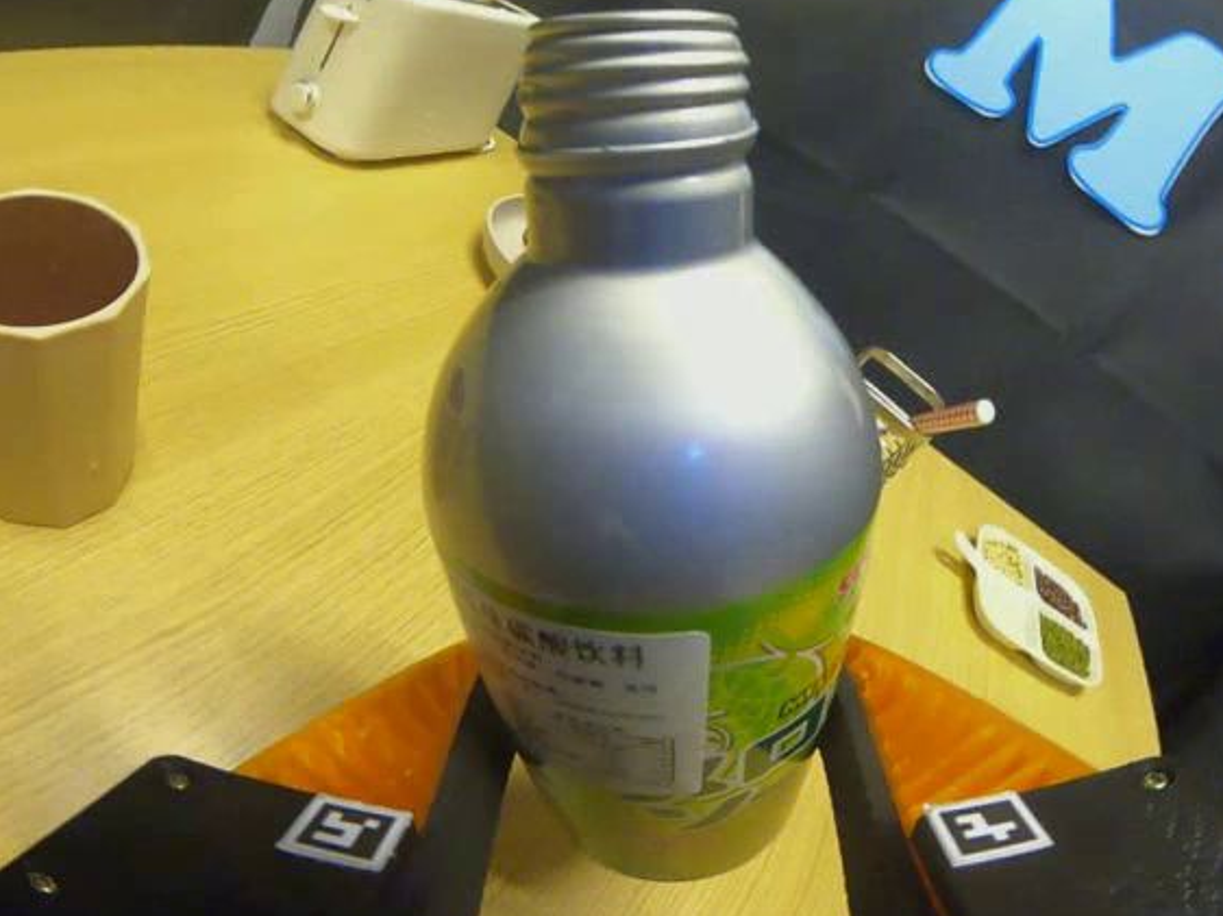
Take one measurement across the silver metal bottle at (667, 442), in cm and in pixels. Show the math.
Actual span ≈ 5.6 cm
Edge pixels: (440, 381), (877, 500)
Span in pixels = √((877 − 440)² + (500 − 381)²) = 453 px
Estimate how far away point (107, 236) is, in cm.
19.4
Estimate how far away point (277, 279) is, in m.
0.375
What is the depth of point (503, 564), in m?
0.079
